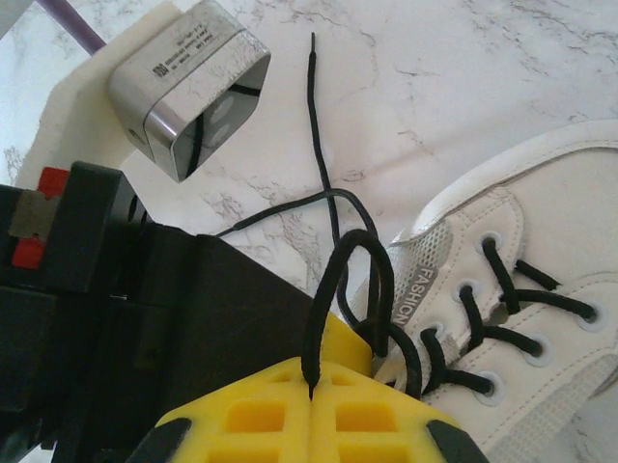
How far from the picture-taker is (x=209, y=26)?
11.0 cm

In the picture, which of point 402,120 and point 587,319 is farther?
point 402,120

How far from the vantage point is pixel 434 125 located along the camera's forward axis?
20.7cm

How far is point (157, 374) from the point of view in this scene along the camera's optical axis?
9.1 cm

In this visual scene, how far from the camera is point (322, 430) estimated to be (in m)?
0.062

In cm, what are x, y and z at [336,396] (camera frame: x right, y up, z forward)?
(0.5, -3.1, 7.2)

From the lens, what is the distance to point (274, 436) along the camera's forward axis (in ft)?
0.197

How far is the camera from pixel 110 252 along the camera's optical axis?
0.256 feet

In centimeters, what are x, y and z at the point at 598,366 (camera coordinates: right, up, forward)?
(8.5, -3.8, 11.0)

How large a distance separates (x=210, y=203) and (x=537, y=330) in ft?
0.633

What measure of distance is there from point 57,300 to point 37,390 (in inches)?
0.62

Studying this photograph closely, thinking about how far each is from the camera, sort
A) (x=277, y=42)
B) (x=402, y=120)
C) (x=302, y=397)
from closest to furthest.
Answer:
1. (x=302, y=397)
2. (x=402, y=120)
3. (x=277, y=42)

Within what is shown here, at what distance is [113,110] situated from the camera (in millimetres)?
112

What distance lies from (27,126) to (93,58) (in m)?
0.330

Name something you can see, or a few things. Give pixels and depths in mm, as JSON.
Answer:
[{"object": "sneaker", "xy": [541, 290], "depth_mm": 127}]

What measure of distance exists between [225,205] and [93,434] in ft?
0.553

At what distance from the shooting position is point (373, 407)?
72mm
